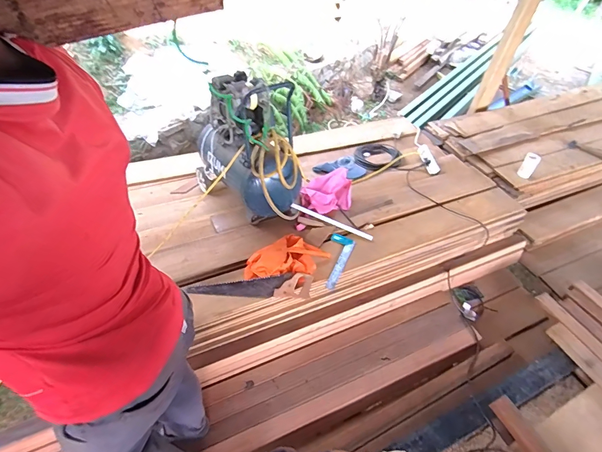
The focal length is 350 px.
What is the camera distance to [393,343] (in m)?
1.613

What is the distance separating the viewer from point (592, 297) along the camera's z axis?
1.812 metres

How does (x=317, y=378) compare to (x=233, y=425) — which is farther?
(x=317, y=378)

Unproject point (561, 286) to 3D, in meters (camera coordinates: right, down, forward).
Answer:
(1.530, 0.353, 2.078)

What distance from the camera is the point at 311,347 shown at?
1.543 meters

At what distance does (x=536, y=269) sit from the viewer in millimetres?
2186

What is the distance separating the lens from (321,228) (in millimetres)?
1681

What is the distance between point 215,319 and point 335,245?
0.631 metres

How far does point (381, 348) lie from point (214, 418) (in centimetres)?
75.8

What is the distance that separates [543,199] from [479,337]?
1227 mm

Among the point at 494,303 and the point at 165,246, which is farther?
the point at 494,303

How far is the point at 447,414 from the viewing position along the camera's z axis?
1.405 metres

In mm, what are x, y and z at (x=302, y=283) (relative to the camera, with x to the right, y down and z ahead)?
(5, 234, 1434)

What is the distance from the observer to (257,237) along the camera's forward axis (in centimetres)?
163.3

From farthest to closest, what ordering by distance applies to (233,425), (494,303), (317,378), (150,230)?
(494,303) → (150,230) → (317,378) → (233,425)

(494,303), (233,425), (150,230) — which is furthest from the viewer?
(494,303)

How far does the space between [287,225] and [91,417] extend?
116.8 centimetres

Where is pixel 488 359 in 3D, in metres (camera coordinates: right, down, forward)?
(0.854, 0.605, 1.608)

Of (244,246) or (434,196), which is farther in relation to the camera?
(434,196)

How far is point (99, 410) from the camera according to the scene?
635 millimetres

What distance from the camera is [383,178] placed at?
2.064 m

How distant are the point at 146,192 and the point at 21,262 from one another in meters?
1.699

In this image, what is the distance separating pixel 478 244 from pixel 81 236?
1936 millimetres
